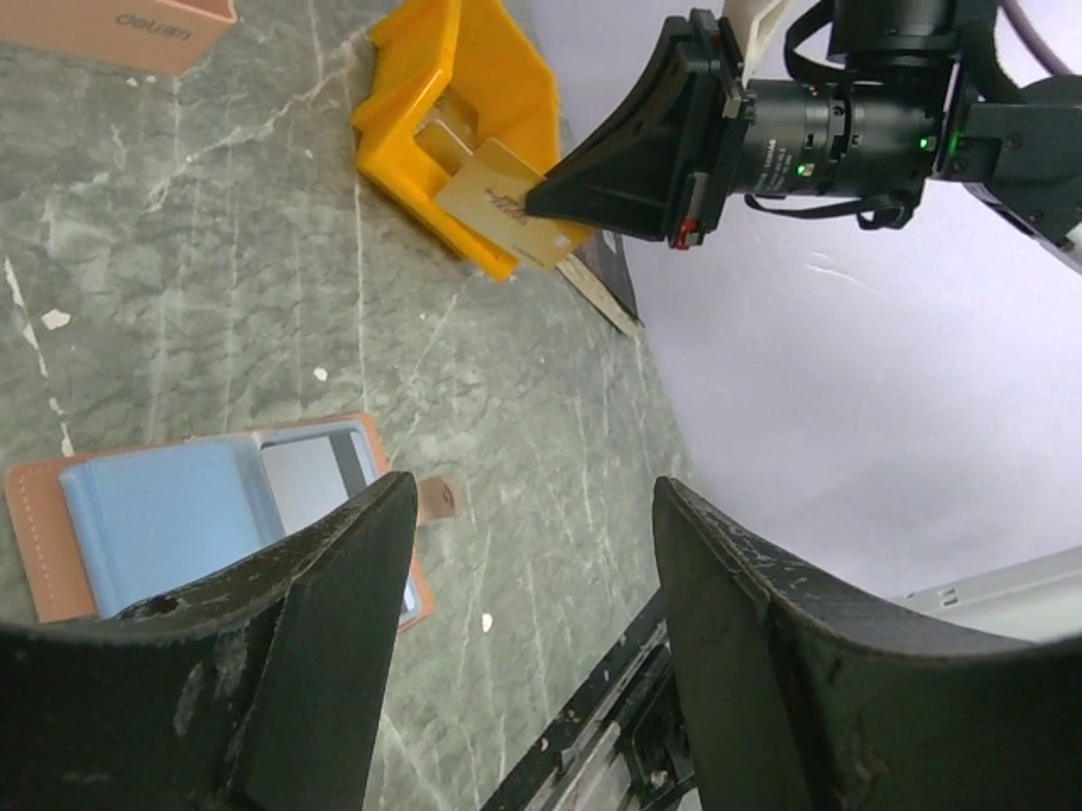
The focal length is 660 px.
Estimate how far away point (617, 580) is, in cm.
50.5
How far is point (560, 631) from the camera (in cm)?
41.8
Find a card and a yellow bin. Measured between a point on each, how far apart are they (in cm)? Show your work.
Card: at (482, 195), depth ≈ 37.5 cm
Yellow bin: at (442, 63), depth ≈ 35.8 cm
Difference in the image plane ≈ 7.0 cm
Depth difference = 37.5 - 35.8 = 1.7 cm
Distance = √(difference in the image plane² + depth difference²) = √(7.0² + 1.7²) = 7.2 cm
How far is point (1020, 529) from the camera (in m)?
0.64
